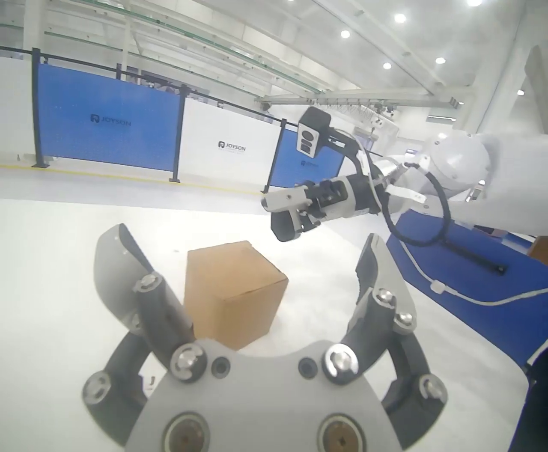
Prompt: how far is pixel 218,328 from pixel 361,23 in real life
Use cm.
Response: 572.6 centimetres

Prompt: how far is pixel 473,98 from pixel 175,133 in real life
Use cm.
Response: 602.5 centimetres

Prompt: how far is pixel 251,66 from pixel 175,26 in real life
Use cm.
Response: 195.8 centimetres

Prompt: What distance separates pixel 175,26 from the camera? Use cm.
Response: 419.0 centimetres

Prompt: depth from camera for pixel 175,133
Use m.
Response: 2.698 metres

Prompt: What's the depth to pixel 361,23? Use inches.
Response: 146.7 inches

